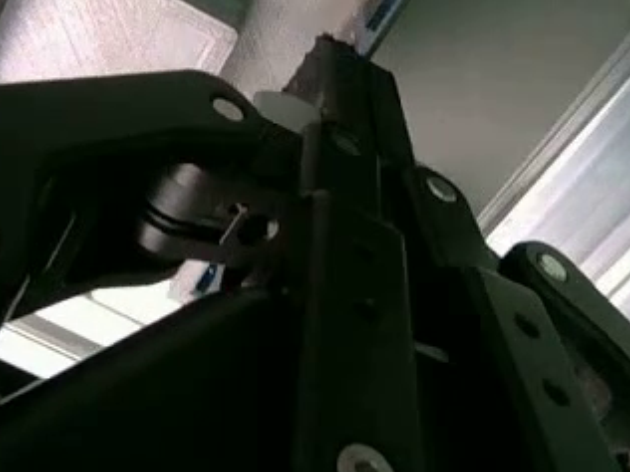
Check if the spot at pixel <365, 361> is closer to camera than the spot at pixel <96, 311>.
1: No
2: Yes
2

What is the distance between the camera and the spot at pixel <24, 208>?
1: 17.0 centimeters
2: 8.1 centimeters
2

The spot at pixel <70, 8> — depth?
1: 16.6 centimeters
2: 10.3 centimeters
1

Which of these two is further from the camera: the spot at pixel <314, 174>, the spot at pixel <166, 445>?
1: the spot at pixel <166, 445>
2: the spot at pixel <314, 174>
2

